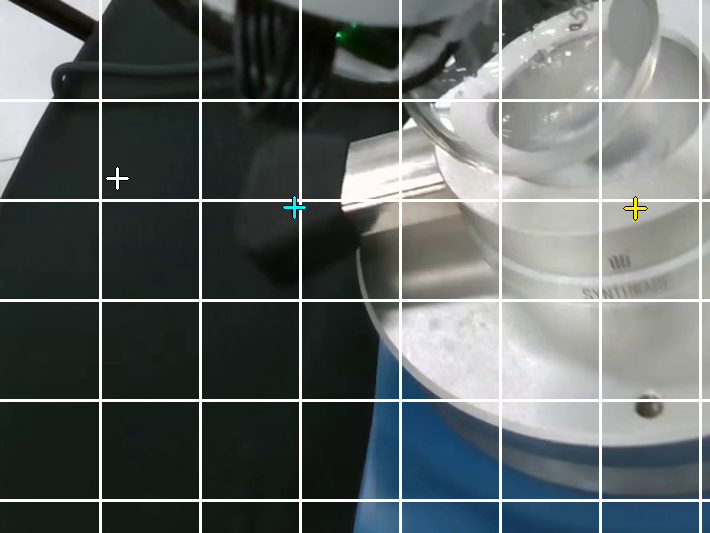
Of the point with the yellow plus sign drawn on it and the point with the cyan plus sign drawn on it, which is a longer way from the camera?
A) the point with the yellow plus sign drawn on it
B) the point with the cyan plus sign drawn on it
B
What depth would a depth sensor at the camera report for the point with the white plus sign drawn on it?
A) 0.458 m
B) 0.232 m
A
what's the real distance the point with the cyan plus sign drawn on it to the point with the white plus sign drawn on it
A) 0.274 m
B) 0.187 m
A
